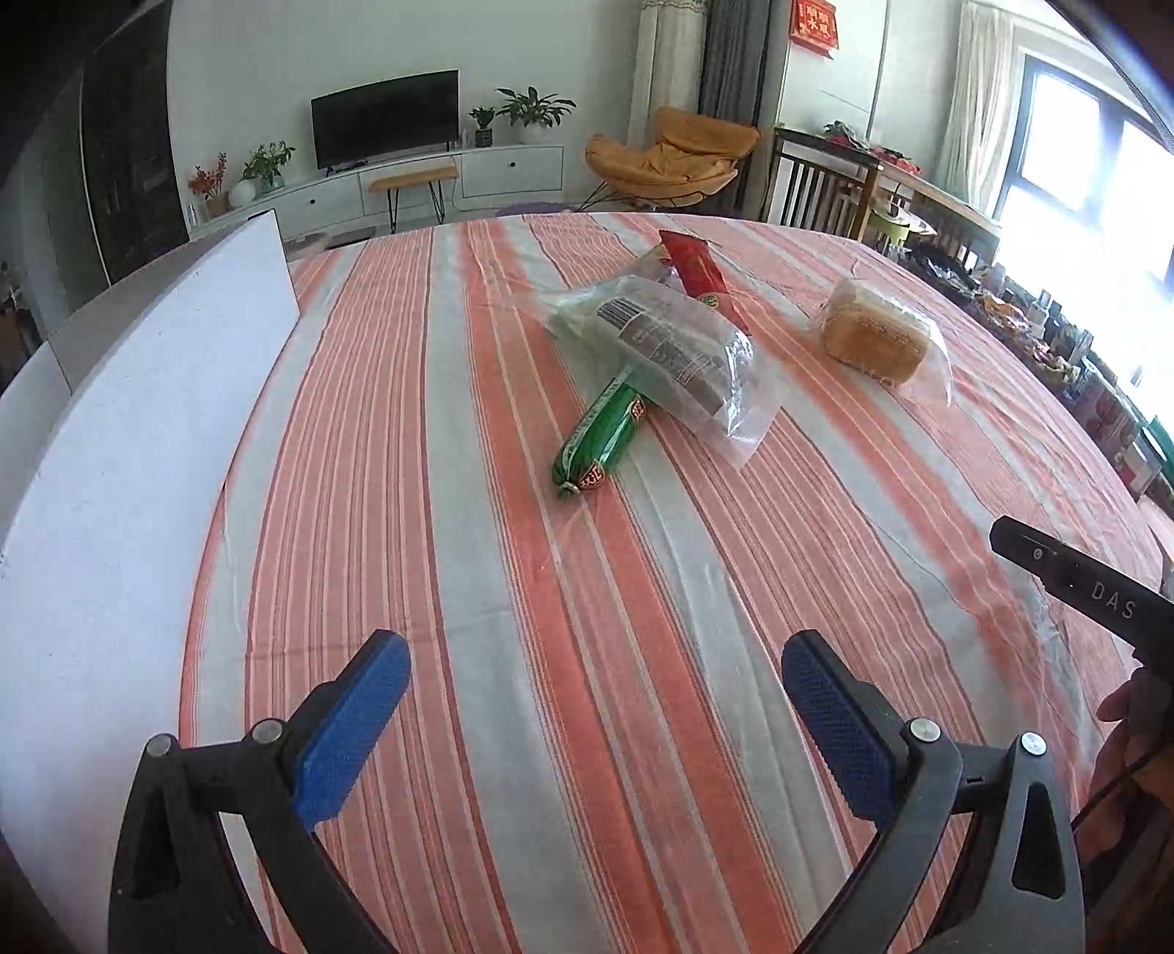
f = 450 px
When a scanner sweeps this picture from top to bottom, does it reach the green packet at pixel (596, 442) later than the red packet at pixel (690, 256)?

Yes.

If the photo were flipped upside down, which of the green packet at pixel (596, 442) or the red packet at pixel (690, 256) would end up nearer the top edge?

The green packet.

